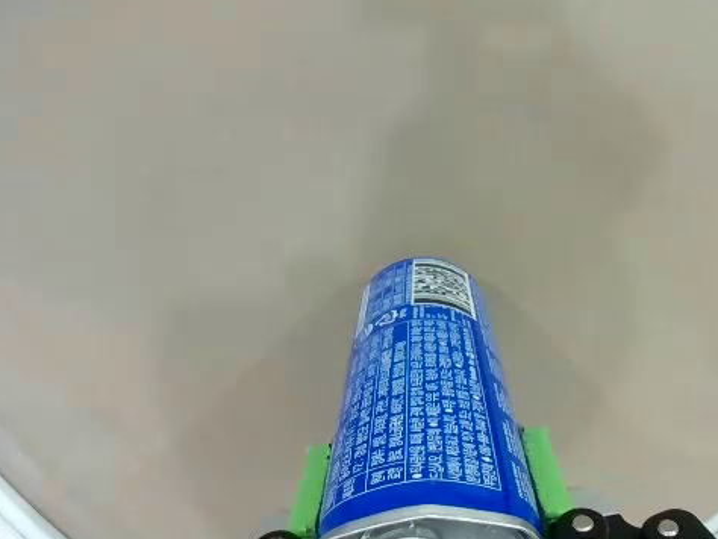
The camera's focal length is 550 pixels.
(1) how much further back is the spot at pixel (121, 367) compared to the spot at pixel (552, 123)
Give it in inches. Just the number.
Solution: 2.3
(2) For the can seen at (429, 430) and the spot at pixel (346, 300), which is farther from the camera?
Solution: spot at pixel (346, 300)
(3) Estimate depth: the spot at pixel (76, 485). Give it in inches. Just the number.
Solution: 12.0
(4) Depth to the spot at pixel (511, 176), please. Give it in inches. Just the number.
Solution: 8.8
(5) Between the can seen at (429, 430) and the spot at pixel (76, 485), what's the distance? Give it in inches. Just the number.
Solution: 11.6
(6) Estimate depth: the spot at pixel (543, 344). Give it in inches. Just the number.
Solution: 9.6
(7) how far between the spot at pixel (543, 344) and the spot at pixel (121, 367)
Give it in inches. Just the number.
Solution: 8.5
